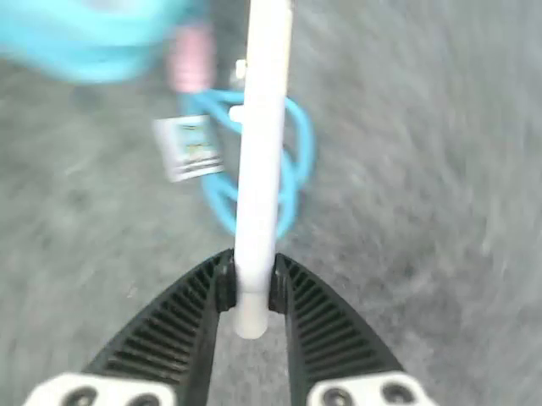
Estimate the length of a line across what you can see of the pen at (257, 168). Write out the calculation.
True size ~ 1.3 cm
Edges: (240, 167), (279, 170)
Size in pixels = sqrt((279 - 240)**2 + (170 - 167)**2) = 39 px
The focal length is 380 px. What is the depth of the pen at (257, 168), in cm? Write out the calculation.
Depth = focal length * true size / size in pixels = 380 * 1.3 / 39 = 12.7 cm
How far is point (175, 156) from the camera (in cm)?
18.8
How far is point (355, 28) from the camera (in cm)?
21.7
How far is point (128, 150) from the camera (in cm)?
19.2
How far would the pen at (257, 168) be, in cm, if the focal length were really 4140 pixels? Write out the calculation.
Depth = focal length * true size / size in pixels = 4140 * 1.3 / 39 = 138.0 cm
